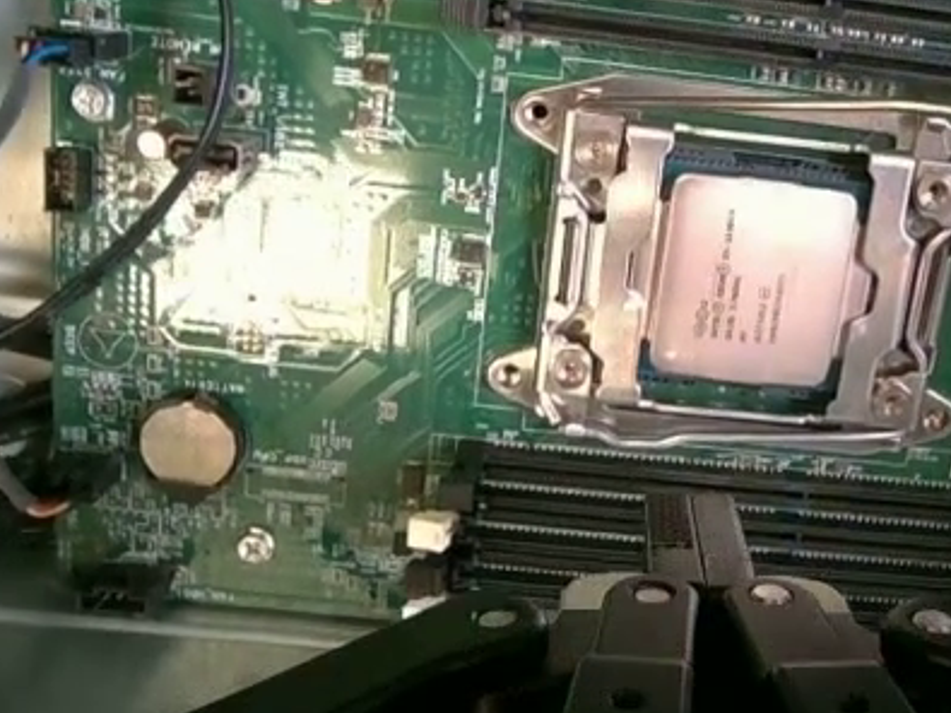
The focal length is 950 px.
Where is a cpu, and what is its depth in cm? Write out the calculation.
Location: (759, 280)
Opposite edges: (747, 385), (774, 179)
Size in pixels = √((774 - 747)² + (385 - 179)²) = 208 px
Real size ≈ 4.3 cm
Distance from the camera = focal length · real size / size in pixels = 950 · 4.3 / 208 = 19.6 cm
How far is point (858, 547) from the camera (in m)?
0.214
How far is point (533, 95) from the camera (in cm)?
19.0
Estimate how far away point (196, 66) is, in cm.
18.2
